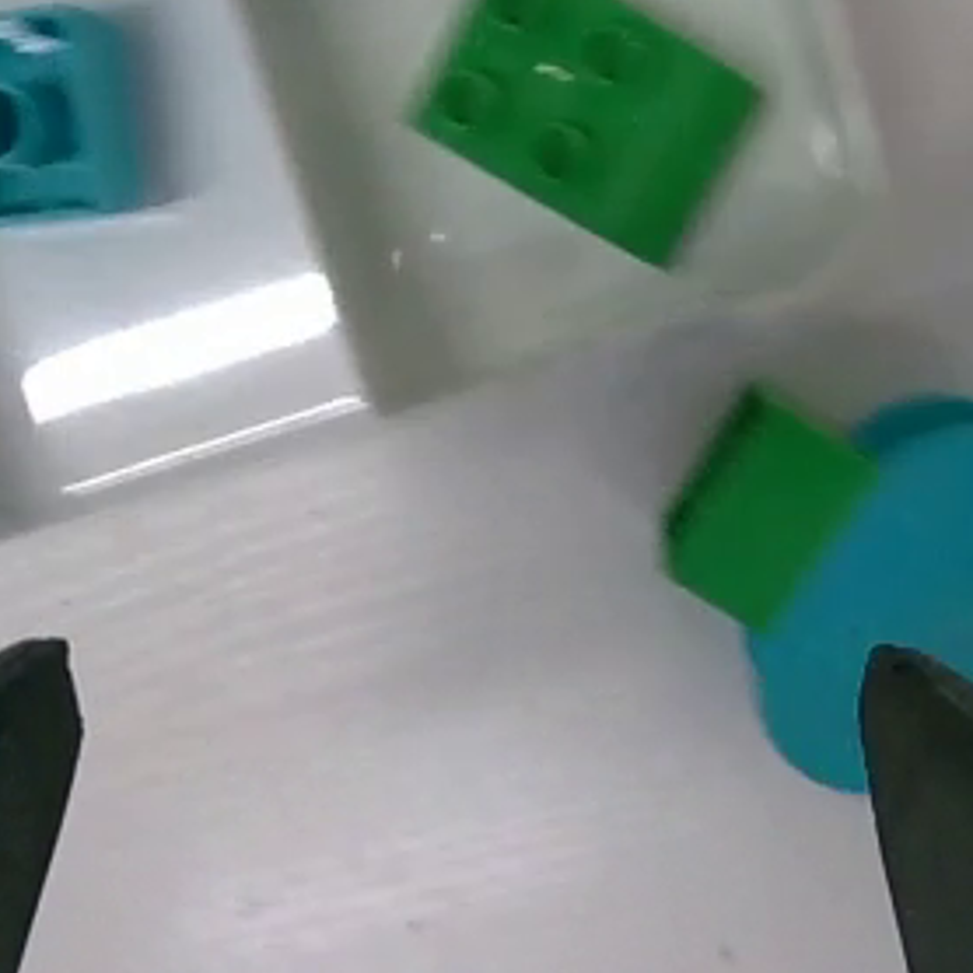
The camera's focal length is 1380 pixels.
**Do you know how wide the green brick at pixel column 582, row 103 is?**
0.031 meters

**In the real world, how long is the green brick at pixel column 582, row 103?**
0.046 meters

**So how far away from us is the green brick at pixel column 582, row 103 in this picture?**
0.205 meters

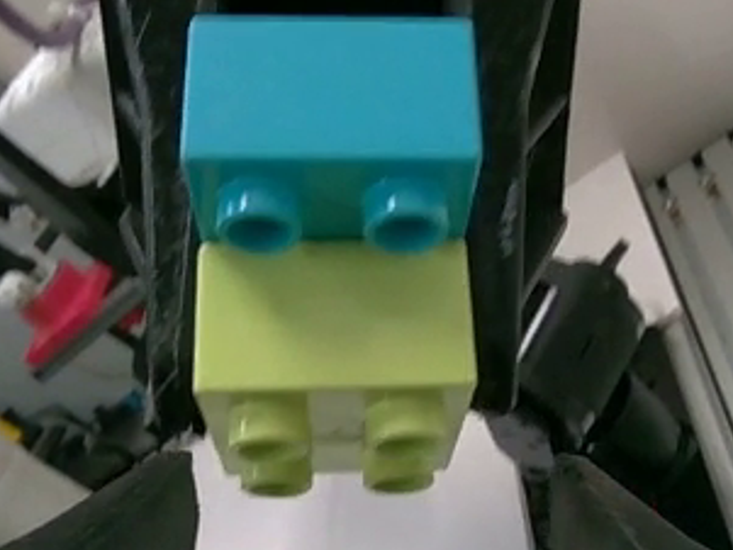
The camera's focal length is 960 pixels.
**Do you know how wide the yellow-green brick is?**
0.031 meters

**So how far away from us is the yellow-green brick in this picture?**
0.106 meters

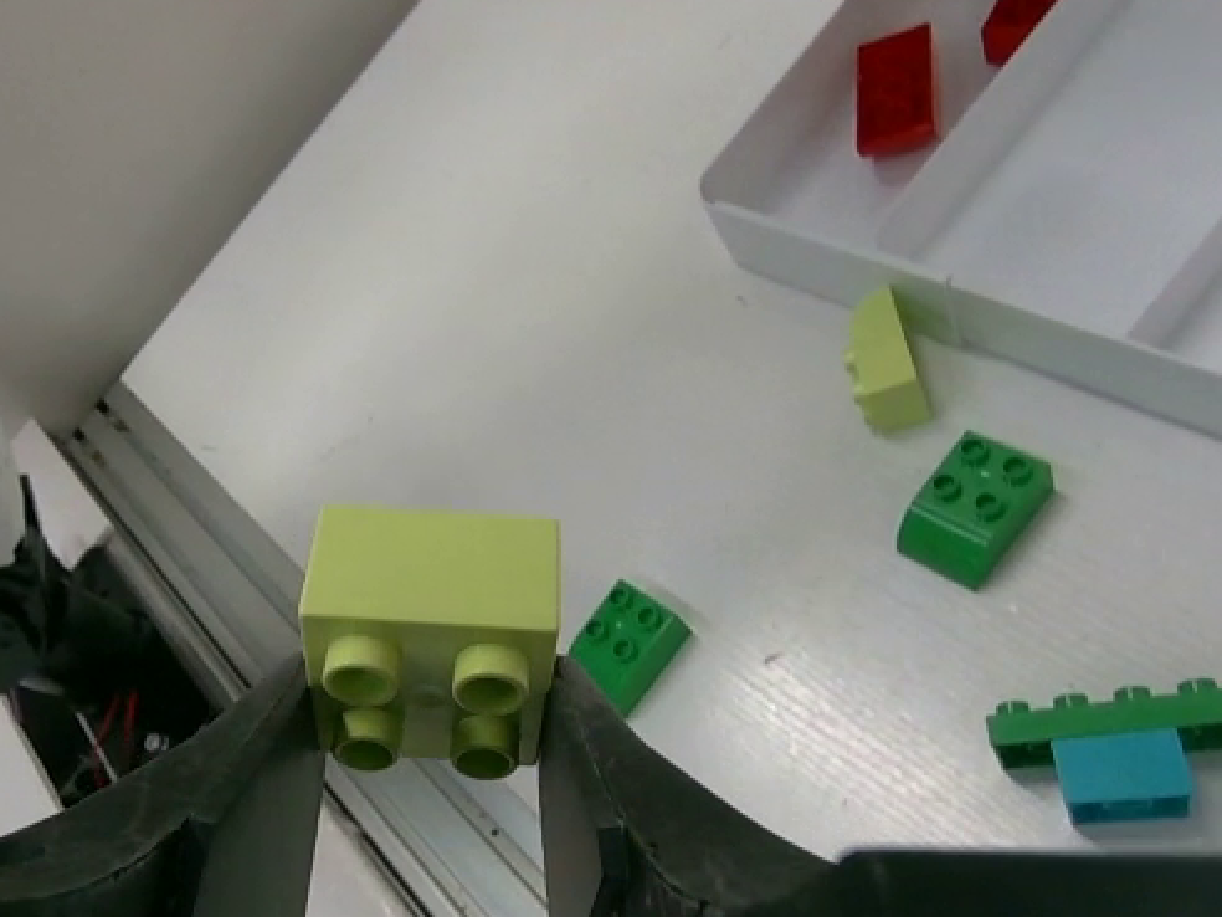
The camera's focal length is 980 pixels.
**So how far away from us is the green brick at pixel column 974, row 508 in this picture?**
0.335 meters

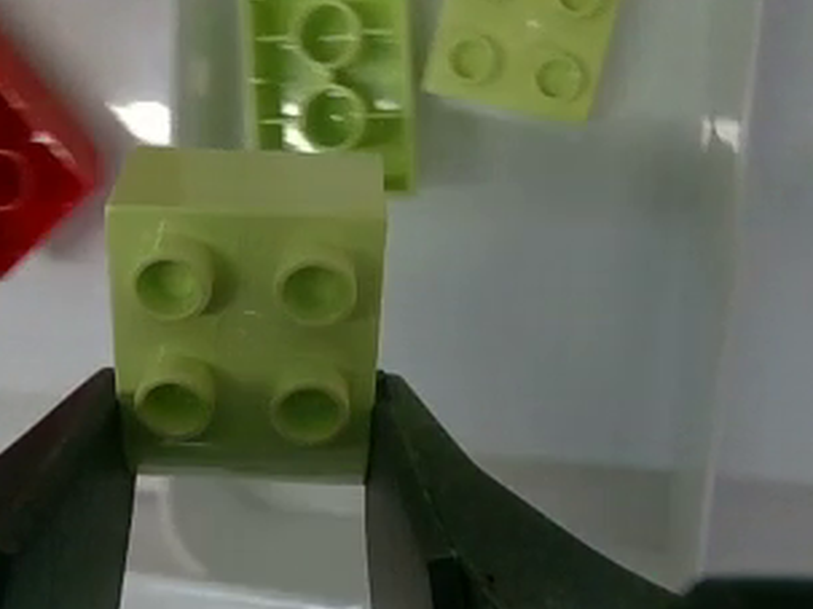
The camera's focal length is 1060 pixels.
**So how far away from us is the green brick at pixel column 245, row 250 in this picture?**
0.126 meters

